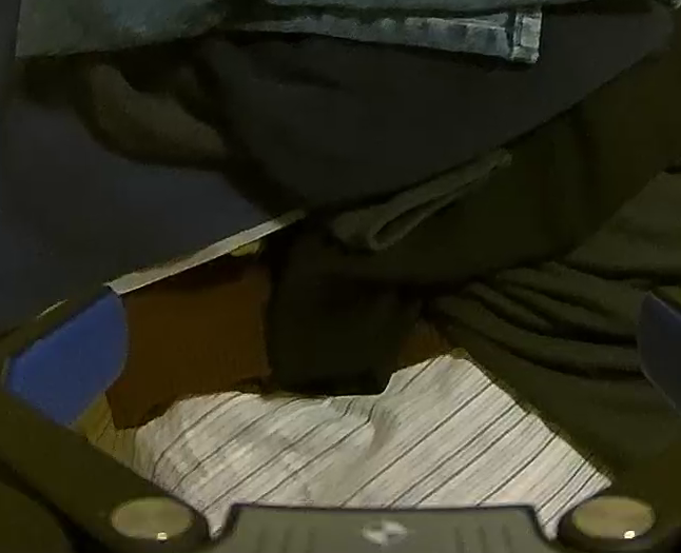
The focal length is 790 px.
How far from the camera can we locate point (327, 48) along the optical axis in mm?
445

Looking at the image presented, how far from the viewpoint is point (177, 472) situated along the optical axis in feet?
1.74

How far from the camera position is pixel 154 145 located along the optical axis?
1.577 feet

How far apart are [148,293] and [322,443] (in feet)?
0.54

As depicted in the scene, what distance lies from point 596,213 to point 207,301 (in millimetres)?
273

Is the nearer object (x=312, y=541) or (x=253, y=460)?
(x=312, y=541)

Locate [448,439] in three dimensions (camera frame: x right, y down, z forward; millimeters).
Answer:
(65, 103, 475)

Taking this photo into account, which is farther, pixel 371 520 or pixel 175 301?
pixel 175 301

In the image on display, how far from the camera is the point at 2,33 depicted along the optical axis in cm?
48.3

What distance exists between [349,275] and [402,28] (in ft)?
0.52

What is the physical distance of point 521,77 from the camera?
0.46 m

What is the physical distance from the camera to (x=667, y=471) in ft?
0.23

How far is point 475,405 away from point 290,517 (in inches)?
16.79

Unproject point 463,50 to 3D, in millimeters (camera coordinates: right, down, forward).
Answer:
(74, -136, 450)

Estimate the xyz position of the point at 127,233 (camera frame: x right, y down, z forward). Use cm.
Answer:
(-14.5, -2.6, 51.3)

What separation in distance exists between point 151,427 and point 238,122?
235 millimetres

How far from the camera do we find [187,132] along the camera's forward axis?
0.47 metres

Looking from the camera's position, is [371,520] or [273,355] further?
[273,355]

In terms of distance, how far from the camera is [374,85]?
0.46 metres

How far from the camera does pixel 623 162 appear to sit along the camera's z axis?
0.48 m
